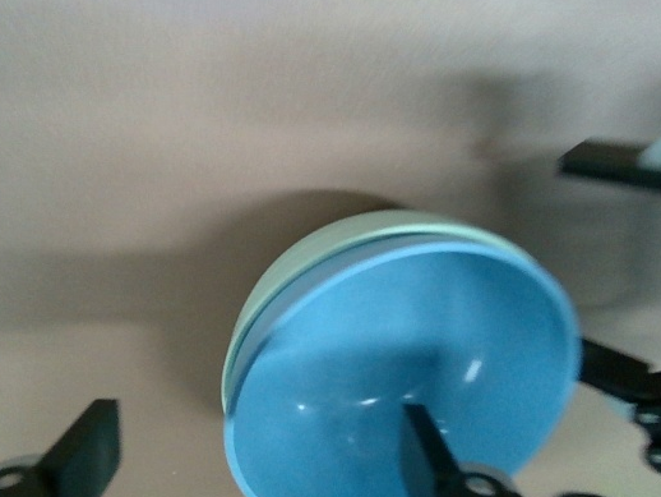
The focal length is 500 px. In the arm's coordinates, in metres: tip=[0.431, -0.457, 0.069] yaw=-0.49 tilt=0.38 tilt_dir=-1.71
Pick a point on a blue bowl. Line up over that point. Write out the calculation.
Blue bowl: at (453, 325)
Spot straight below the gripper: (246, 308)
Gap right in the picture ≈ 0.091 m
Gap up in the picture ≈ -0.003 m
Picture right, in the arm's axes = (cos(yaw), sin(yaw)) = (cos(-0.49), sin(-0.49)) = (0.882, -0.471)
Picture up, in the arm's axes = (-sin(yaw), cos(yaw)) = (0.471, 0.882)
Move = gap right · picture right + gap up · picture up = 0.091 · (0.882, -0.471) + (-0.003) · (0.471, 0.882) = (0.079, -0.046) m
Target = tip + move = (0.431, -0.457) + (0.079, -0.046) = (0.510, -0.503) m
Length of the move = √(0.079² + (-0.046)²) = 0.091 m
Lined up before the move (within 0.02 m)? 0.091 ≥ 0.02, so no
